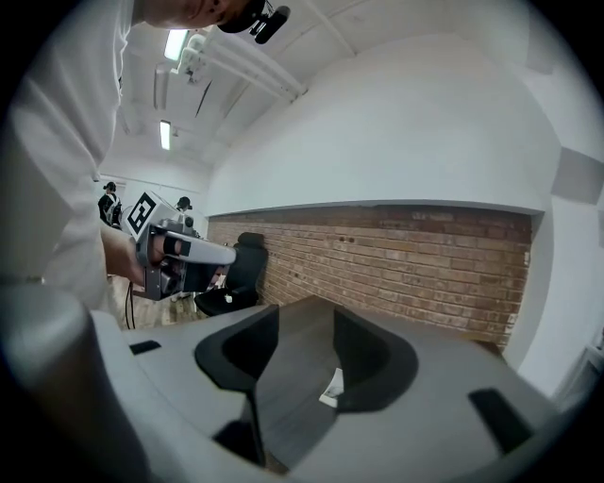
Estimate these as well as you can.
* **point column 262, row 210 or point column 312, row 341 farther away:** Point column 262, row 210.
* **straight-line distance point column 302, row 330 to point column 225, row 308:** 945 mm.
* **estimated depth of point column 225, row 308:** 1133 mm.
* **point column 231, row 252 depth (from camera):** 185 mm.
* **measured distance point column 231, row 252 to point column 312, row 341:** 552 mm.
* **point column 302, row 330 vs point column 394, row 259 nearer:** Point column 302, row 330.
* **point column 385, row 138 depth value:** 668 mm.
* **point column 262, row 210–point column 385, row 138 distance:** 1360 mm.
